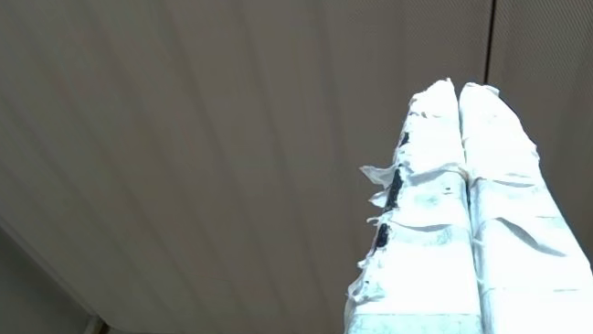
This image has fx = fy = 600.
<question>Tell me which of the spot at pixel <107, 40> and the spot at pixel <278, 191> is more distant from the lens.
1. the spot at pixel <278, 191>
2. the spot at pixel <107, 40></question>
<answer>1. the spot at pixel <278, 191></answer>
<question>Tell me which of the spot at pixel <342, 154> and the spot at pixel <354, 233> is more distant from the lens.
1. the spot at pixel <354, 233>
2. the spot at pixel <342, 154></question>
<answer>1. the spot at pixel <354, 233></answer>
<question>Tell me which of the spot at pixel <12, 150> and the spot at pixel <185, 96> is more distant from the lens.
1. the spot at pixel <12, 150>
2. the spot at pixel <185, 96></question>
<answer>1. the spot at pixel <12, 150></answer>
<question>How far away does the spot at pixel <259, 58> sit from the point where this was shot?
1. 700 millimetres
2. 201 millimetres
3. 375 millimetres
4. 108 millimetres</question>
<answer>3. 375 millimetres</answer>
